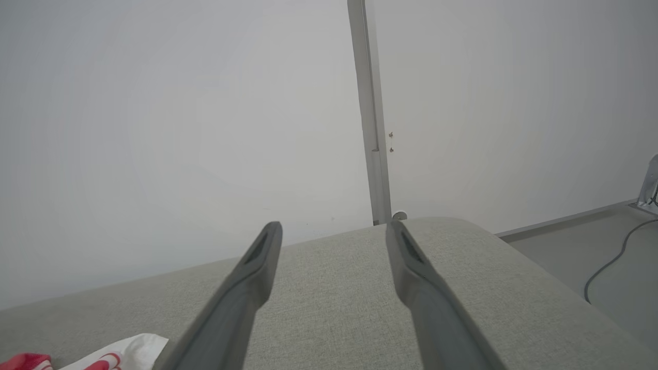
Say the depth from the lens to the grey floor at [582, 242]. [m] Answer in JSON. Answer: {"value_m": 0.787}
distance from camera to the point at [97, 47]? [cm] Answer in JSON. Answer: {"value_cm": 42.9}
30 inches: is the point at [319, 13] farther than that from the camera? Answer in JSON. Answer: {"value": false}
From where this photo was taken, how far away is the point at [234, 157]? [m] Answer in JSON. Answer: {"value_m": 0.534}
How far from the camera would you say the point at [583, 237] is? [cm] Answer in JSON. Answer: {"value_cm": 80.5}
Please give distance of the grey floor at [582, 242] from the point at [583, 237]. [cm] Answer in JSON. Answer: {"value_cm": 3.3}
